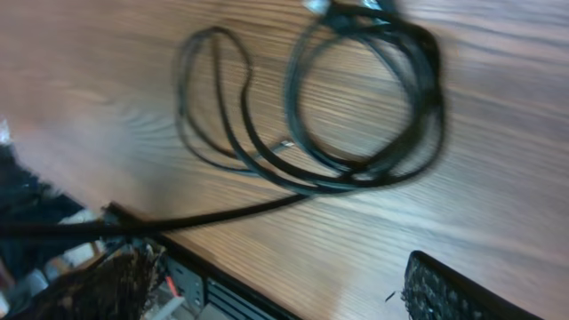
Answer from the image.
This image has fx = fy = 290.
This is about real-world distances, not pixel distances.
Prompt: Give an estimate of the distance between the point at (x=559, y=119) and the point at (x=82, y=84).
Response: Approx. 53.9 centimetres.

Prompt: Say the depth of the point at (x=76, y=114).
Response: Approx. 47.2 centimetres.

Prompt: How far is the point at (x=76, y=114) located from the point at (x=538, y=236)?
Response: Approx. 59.6 centimetres.

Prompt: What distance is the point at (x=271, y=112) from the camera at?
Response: Approx. 26.8 centimetres.

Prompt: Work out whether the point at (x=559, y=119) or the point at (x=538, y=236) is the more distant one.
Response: The point at (x=538, y=236).

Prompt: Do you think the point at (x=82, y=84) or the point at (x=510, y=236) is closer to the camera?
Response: The point at (x=510, y=236).

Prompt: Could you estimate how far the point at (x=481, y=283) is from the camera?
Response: Approx. 22.2 centimetres.

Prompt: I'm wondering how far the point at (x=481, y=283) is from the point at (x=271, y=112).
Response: Approx. 22.1 centimetres.

